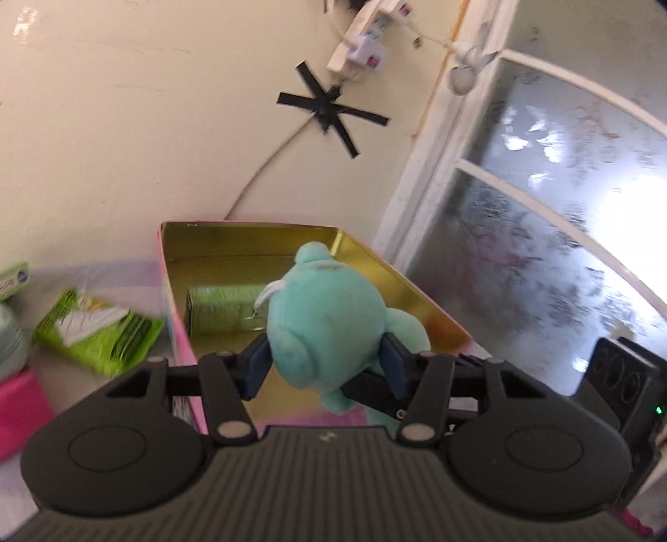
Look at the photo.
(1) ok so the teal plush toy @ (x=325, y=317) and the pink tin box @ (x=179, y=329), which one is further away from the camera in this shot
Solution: pink tin box
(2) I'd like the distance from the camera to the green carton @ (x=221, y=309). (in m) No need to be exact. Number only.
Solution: 0.31
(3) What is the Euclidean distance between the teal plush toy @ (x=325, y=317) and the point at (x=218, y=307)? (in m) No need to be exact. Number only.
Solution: 0.22
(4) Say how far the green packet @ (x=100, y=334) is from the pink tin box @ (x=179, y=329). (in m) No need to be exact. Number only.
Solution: 0.10
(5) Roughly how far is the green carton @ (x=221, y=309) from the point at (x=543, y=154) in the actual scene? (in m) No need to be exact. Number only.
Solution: 0.61
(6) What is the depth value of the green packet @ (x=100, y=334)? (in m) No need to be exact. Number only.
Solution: 0.23
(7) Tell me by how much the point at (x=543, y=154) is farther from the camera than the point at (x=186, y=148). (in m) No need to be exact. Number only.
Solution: 0.11
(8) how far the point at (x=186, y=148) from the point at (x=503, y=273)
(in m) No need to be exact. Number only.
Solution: 0.60
